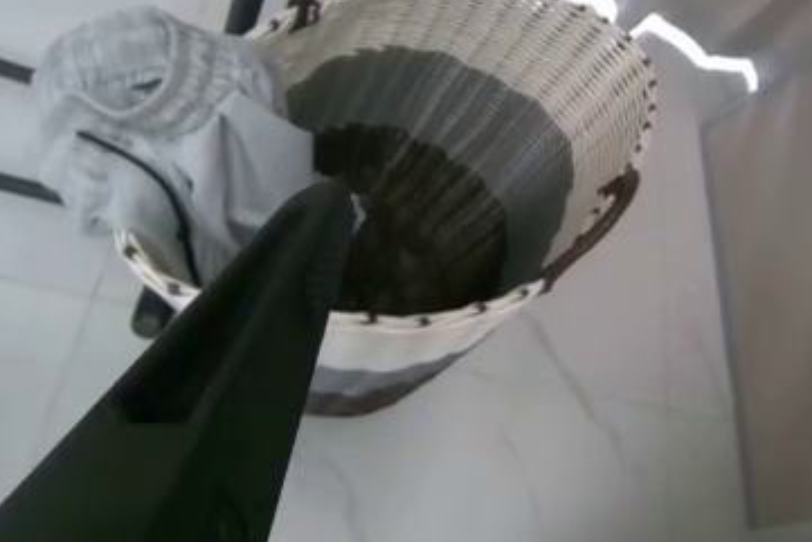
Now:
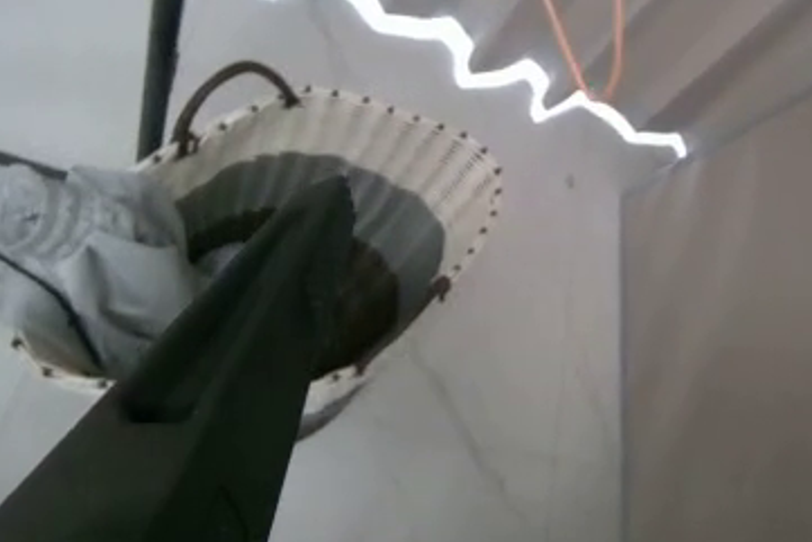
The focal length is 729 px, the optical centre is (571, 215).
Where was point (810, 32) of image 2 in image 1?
out of view
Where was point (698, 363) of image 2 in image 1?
out of view
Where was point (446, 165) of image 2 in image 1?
[579, 59]
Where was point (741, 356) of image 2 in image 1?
out of view
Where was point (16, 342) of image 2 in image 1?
[130, 250]
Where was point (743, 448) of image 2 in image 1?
out of view
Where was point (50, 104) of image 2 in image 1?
[78, 16]
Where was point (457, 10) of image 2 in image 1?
out of view
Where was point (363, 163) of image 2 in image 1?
[477, 61]
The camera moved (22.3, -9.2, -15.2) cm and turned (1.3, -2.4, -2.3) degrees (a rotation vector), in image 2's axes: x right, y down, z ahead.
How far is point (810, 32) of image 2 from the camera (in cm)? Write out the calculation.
In image 1: out of view, so can't triangulate
Estimated depth ≈ 140.5 cm
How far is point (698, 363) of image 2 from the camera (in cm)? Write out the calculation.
In image 1: out of view, so can't triangulate
Estimated depth ≈ 134.2 cm
